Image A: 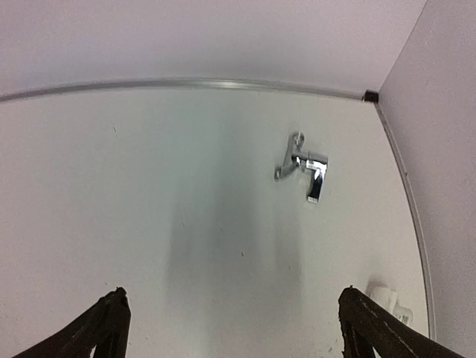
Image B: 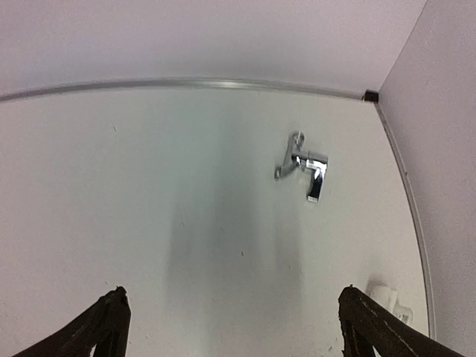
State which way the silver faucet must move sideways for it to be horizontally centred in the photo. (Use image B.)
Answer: Left.
